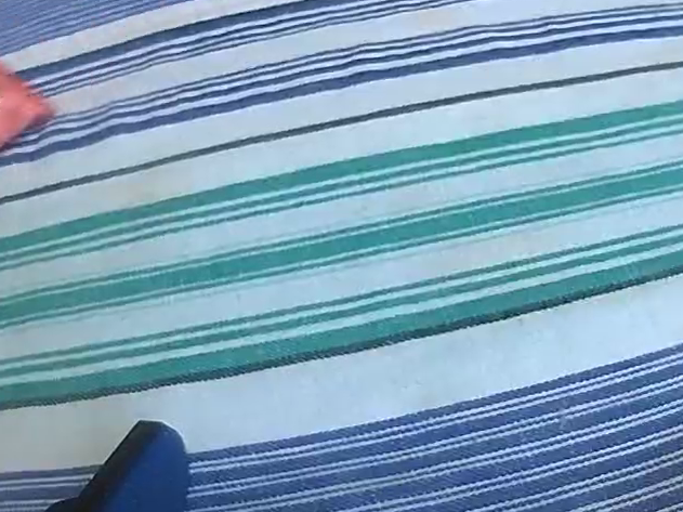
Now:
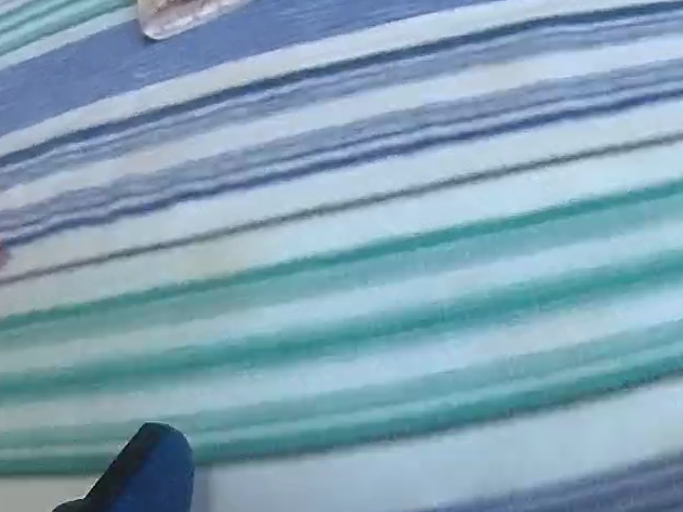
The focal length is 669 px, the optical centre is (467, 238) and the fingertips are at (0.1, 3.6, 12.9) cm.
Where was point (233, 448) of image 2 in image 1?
[167, 368]
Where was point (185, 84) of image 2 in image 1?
[117, 29]
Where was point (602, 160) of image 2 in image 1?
[533, 94]
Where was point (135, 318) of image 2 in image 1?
[65, 247]
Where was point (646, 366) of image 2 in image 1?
[584, 279]
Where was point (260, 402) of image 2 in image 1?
[193, 322]
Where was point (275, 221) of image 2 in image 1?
[208, 150]
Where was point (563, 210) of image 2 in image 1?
[496, 138]
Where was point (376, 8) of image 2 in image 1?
out of view
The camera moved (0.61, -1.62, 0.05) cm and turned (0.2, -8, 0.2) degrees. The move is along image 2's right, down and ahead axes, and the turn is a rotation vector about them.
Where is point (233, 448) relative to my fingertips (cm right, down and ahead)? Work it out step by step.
Same point in image 1: (167, 368)
Lens distortion: too large to triangulate
Depth by eye ≈ 12.3 cm
Right of the camera ≈ -4.7 cm
Down from the camera ≈ 4.2 cm
Offset = (right, down, depth) − fingertips = (-4.7, 4.2, 12.3) − (0.1, 3.6, 12.9) = (-4.8, 0.6, -0.6) cm
If I closed now, would that point be between the fingertips? maybe
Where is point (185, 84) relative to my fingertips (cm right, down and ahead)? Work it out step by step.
Same point in image 1: (117, 29)
Lens distortion: too large to triangulate
Depth by eye ≈ 19.7 cm
Right of the camera ≈ -9.1 cm
Down from the camera ≈ -4.9 cm
Offset = (right, down, depth) − fingertips = (-9.1, -4.9, 19.7) − (0.1, 3.6, 12.9) = (-9.2, -8.5, 6.8) cm
If I closed now, would that point be between the fingertips? no
